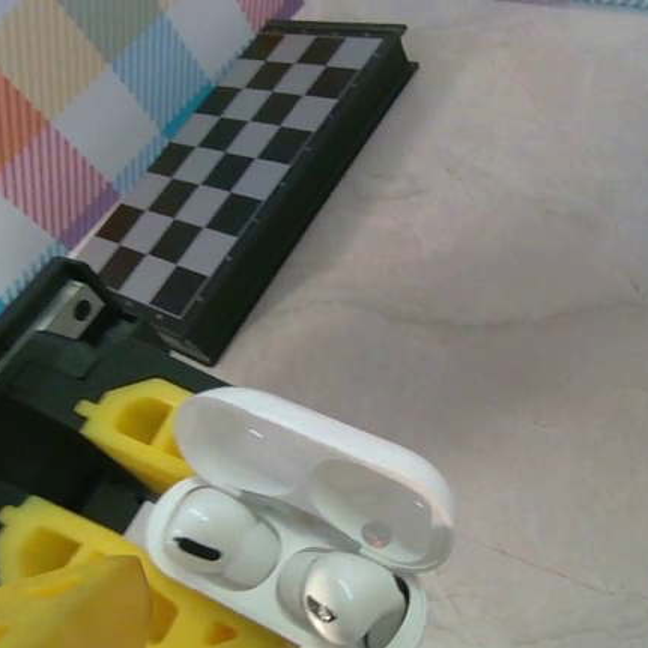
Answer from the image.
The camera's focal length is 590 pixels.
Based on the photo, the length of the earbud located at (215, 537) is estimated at 2.3 centimeters.
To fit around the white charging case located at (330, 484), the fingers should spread 5.2 centimeters.
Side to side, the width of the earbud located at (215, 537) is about 1.5 centimeters.
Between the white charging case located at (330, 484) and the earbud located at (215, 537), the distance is 2.6 centimeters.
